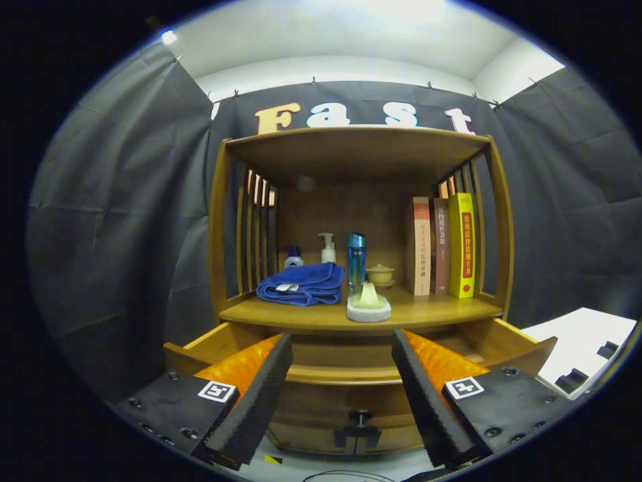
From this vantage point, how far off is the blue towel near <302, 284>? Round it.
48 cm
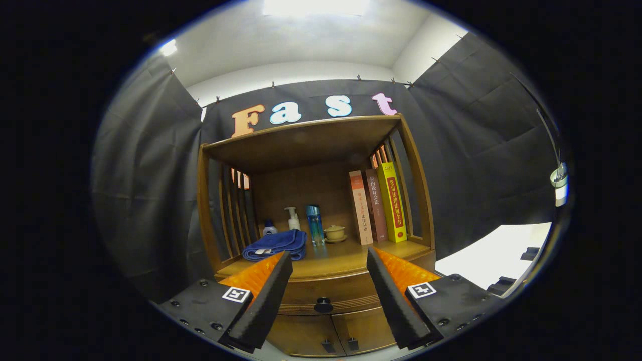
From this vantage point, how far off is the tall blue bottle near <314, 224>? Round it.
63 cm
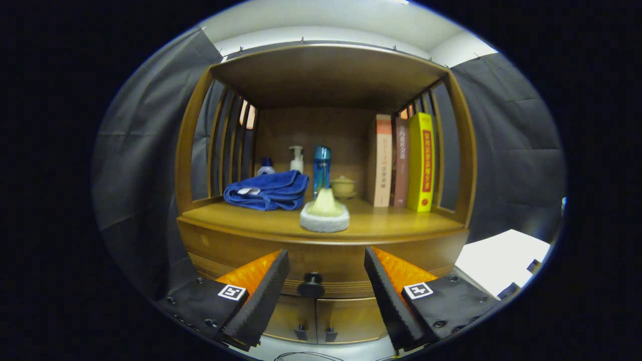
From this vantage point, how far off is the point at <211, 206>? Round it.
32 cm
